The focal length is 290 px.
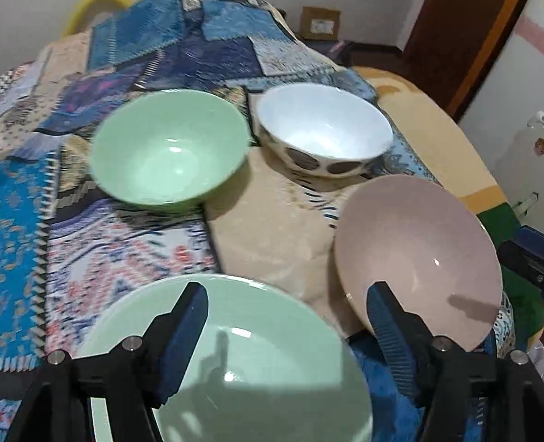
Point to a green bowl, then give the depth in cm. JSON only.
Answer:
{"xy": [170, 154], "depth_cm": 27.7}

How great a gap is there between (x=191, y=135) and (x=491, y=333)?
0.361 meters

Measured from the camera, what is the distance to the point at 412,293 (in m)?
0.223

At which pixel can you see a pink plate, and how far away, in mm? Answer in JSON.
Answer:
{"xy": [418, 248], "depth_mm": 240}

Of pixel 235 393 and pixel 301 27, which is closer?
pixel 235 393

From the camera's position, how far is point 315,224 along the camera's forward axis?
9.40 inches

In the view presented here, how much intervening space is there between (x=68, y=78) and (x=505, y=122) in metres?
1.501

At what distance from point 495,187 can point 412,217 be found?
17.6cm

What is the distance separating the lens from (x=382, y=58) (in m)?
1.871

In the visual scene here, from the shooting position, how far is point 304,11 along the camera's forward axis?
117.9 centimetres

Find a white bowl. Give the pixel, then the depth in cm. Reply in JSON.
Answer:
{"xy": [325, 131], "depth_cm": 32.4}

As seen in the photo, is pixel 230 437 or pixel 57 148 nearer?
pixel 230 437

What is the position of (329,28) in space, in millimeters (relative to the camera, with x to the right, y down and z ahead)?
(292, -1024, 1244)

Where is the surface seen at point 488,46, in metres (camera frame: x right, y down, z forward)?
(0.916, -0.749, 0.771)

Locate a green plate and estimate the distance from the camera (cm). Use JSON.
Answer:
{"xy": [242, 401], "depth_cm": 16.3}

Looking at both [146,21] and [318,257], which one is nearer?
[318,257]

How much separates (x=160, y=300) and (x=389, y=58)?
7.966 ft

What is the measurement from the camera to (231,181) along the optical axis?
26.5 centimetres

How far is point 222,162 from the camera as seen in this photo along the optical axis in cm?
25.5

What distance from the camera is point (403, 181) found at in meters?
0.231

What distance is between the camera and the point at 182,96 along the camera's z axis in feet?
0.874
